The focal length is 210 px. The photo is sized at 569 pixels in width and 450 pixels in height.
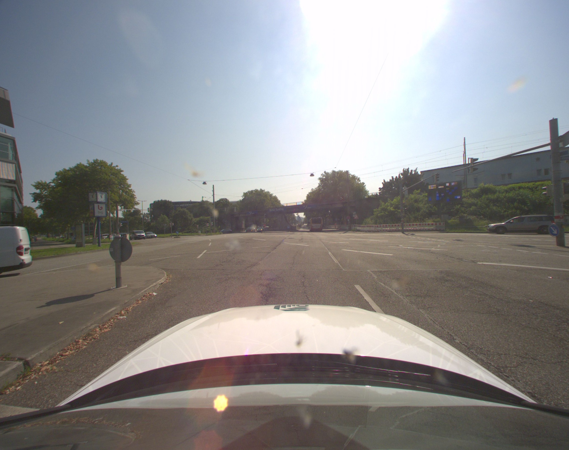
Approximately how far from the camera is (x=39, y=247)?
29.1ft

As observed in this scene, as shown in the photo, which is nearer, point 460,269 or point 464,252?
point 460,269

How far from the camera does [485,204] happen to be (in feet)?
90.8

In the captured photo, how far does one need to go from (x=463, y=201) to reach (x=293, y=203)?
34.9 meters

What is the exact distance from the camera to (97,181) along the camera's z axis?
37.6m

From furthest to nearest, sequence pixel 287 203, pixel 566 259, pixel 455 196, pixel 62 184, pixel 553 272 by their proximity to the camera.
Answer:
pixel 287 203 → pixel 62 184 → pixel 455 196 → pixel 566 259 → pixel 553 272

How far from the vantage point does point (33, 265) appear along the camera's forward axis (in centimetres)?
824

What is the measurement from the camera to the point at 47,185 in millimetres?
46560

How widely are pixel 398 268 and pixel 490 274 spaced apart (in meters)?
2.21

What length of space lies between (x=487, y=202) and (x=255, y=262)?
1328 inches

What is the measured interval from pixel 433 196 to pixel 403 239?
18.4 m

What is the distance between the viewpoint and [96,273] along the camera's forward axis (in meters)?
6.78

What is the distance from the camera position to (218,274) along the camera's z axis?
674 cm

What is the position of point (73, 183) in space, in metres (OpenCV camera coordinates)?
(-38.35, -7.11, 37.92)

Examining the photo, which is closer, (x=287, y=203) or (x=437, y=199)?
(x=437, y=199)

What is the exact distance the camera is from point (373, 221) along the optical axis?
35870mm

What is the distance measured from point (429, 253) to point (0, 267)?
1703 cm

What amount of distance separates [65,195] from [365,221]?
52.6m

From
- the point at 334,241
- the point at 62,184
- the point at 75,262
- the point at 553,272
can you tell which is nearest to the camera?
the point at 553,272

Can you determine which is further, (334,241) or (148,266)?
(334,241)

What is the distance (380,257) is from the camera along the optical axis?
9.20 metres

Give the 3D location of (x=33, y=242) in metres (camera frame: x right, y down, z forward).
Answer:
(-9.98, 0.71, 8.34)

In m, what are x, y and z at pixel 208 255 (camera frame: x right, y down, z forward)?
(-4.19, 1.62, 11.12)
